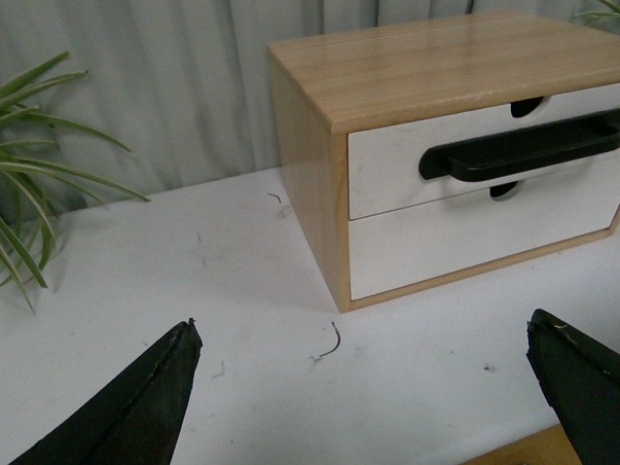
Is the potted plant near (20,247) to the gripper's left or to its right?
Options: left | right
left
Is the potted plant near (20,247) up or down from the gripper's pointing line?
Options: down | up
down
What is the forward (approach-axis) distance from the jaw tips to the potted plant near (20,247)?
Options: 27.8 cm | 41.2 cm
27.8 cm
